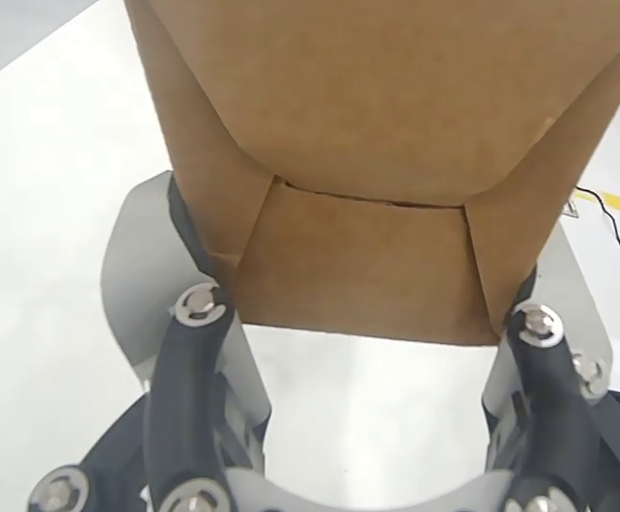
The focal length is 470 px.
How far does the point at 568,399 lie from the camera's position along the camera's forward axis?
0.247 feet

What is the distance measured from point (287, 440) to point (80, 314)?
169 millimetres

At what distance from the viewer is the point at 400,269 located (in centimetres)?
10.2

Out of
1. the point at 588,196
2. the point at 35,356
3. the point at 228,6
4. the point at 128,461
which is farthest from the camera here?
the point at 588,196

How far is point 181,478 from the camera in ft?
0.23

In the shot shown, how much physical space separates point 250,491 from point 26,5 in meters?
2.13

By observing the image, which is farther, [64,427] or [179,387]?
[64,427]

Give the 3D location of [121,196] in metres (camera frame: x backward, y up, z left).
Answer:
(-0.424, 0.053, 0.165)

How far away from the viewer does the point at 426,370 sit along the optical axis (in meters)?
0.39

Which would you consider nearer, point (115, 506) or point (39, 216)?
point (115, 506)

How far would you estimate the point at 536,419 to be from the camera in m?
0.07

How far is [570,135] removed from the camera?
0.07 meters

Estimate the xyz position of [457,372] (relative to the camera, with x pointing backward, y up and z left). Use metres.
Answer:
(-0.396, -0.101, -0.127)

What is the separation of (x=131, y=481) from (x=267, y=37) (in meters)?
0.08

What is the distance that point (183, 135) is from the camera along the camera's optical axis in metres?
0.09

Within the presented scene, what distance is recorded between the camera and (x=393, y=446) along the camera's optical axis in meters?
0.34

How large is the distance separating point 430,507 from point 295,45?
0.228 feet

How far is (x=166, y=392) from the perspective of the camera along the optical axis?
3.17 inches

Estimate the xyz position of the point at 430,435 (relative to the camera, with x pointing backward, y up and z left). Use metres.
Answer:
(-0.353, -0.136, -0.091)

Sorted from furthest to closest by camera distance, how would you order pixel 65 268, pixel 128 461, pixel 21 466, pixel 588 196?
pixel 588 196, pixel 65 268, pixel 21 466, pixel 128 461

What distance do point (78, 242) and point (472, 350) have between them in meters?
0.34

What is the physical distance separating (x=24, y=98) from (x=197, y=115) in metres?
0.48
